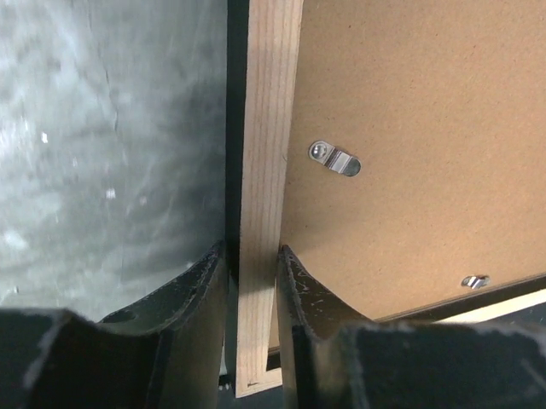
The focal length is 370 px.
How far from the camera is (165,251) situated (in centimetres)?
14.4

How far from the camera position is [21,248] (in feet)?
0.40

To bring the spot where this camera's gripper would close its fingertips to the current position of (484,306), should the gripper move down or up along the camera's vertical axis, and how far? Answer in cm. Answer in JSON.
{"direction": "down", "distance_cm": 4.7}

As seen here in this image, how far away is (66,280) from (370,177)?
12.6 centimetres

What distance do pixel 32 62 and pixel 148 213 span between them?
0.189 feet

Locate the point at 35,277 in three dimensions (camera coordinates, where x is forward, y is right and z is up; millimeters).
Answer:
(129, -85, -26)

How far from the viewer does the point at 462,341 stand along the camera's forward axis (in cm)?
3.3

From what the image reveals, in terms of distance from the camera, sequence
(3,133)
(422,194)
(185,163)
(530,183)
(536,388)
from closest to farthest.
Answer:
(536,388) < (3,133) < (185,163) < (422,194) < (530,183)

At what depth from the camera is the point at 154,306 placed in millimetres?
82

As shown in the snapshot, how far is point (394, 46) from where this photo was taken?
0.426 ft

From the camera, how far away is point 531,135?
18.0cm

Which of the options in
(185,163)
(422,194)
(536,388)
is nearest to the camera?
(536,388)

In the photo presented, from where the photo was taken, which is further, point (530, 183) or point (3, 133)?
point (530, 183)

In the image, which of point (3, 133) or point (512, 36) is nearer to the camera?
point (3, 133)

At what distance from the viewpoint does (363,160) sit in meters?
0.15

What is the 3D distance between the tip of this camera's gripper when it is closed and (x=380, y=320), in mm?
104

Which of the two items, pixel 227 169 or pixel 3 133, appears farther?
pixel 227 169

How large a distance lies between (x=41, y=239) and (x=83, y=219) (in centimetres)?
1.5

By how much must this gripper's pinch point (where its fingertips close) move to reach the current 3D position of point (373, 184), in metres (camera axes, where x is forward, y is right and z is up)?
(0.009, 0.050, 0.027)

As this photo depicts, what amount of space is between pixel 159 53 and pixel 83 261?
79mm

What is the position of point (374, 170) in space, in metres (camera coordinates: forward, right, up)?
(0.154, 0.042, 0.014)

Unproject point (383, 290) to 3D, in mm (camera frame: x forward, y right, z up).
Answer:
(197, 59, -46)

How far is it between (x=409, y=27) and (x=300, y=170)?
2.47 inches

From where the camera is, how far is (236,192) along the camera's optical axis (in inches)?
4.94

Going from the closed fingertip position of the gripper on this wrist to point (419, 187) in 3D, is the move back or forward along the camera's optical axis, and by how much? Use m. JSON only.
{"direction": "forward", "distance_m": 0.020}

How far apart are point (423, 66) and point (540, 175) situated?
114 millimetres

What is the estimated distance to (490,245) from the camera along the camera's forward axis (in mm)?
217
